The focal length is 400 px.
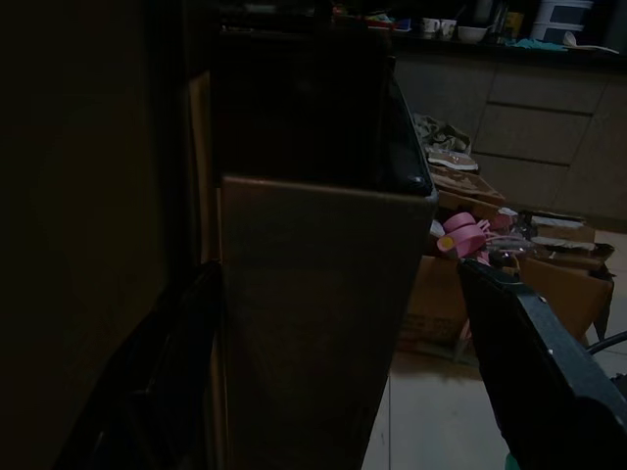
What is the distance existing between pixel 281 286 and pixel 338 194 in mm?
29

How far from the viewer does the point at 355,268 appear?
0.306ft

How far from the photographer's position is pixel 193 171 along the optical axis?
0.095 meters

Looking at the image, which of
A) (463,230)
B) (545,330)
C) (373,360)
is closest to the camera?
(545,330)

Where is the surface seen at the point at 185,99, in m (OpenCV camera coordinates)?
(-0.030, -0.030, 0.089)

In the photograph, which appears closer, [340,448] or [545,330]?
[545,330]

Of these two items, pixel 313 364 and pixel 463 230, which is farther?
pixel 463 230

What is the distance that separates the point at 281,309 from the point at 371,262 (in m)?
0.027

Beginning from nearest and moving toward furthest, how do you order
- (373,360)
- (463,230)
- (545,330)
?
(545,330)
(373,360)
(463,230)

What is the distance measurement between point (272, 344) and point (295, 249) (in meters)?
0.032

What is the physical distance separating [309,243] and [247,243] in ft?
0.046

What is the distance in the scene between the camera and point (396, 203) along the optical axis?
83mm

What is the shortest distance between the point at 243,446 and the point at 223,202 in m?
0.089

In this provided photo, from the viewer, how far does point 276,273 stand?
96mm

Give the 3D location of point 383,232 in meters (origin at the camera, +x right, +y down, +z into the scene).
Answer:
(0.014, 0.000, 0.087)

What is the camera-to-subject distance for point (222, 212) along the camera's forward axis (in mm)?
87

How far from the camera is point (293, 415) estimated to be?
0.120 meters

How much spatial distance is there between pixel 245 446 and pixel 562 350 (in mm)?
103

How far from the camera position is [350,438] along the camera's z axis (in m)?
0.122

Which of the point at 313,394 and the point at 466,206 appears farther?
the point at 466,206

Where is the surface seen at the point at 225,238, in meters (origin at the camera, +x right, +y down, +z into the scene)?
(-0.021, 0.001, 0.090)

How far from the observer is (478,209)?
3.684 feet

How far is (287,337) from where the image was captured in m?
0.106
